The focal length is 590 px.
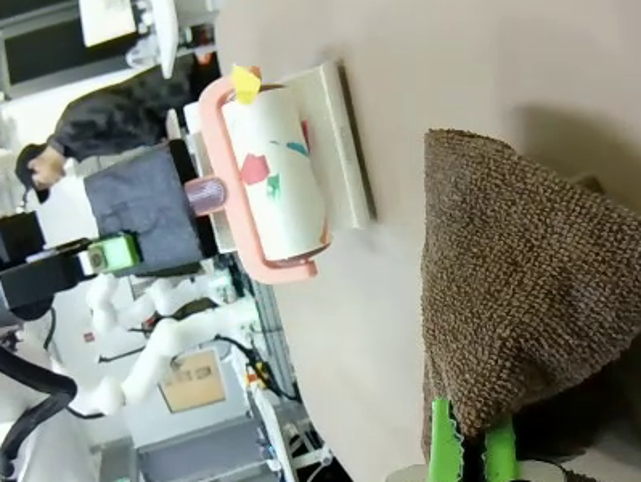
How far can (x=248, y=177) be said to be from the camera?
1.096ft

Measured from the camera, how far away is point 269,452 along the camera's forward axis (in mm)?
2491

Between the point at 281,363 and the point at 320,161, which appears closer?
the point at 320,161

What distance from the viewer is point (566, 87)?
0.559 ft

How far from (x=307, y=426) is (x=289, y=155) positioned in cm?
217.1

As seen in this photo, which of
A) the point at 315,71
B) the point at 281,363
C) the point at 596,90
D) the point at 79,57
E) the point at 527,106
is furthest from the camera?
the point at 79,57

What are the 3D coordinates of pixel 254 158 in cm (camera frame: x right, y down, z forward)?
(-3.8, -4.7, 32.9)

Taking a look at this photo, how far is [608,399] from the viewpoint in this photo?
0.611 ft

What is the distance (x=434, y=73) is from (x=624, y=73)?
11.3 centimetres

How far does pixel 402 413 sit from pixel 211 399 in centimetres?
283.1

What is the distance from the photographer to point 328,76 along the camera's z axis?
1.137 feet

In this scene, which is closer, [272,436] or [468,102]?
[468,102]

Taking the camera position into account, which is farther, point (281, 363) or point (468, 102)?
point (281, 363)

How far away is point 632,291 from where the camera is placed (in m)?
0.106

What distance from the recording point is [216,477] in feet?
16.079

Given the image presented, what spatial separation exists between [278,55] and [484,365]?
1.367ft

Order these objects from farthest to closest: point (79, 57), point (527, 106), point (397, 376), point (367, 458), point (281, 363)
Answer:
point (79, 57) > point (281, 363) > point (367, 458) > point (397, 376) > point (527, 106)

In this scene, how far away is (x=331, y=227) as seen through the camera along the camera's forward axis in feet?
1.235

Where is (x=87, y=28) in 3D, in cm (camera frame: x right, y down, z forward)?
(-186.4, -169.5, 422.3)

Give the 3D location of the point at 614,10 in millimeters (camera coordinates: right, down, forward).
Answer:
(81, -65, 141)

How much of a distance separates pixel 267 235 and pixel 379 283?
90mm

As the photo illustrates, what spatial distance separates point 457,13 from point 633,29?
92mm

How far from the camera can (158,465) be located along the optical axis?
16.782 feet
